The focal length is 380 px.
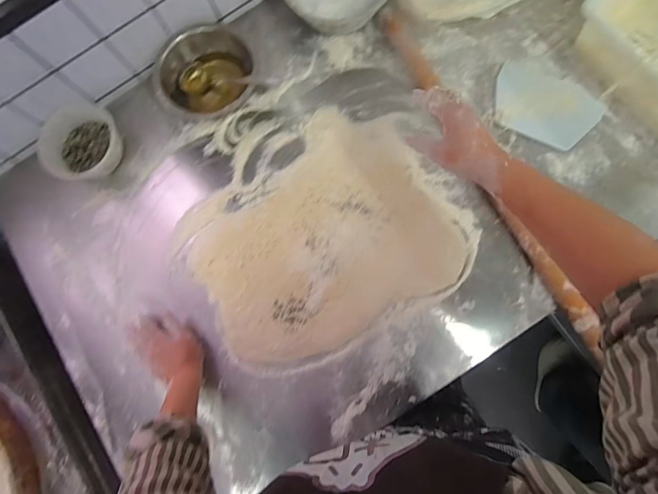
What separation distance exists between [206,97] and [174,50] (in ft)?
0.309

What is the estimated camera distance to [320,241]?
2.214 ft

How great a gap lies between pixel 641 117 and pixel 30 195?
3.749ft

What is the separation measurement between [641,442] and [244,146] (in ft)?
2.242

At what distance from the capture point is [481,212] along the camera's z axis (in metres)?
0.670

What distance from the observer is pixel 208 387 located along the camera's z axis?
65.6cm

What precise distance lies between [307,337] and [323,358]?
44 millimetres

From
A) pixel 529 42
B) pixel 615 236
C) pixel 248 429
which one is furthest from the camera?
pixel 529 42

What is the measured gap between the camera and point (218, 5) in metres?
0.727

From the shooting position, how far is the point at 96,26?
2.081 feet

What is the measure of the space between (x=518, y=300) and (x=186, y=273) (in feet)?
1.912

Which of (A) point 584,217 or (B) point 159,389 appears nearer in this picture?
(A) point 584,217

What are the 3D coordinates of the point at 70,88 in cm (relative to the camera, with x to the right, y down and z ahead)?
(-48.6, -29.7, 70.5)

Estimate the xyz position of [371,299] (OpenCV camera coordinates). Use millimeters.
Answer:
(73, 90, 656)

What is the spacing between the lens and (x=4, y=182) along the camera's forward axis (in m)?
0.763

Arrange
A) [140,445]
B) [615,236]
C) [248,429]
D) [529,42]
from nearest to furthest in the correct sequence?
1. [615,236]
2. [140,445]
3. [248,429]
4. [529,42]

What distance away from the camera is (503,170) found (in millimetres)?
405

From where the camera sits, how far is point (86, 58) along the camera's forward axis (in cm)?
67.4

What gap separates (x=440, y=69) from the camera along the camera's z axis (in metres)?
0.721

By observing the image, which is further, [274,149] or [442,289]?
[274,149]

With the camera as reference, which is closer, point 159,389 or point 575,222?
point 575,222

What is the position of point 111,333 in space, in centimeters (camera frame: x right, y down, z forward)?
(-39.5, 15.7, 68.1)

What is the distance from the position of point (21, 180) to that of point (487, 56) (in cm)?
94.3
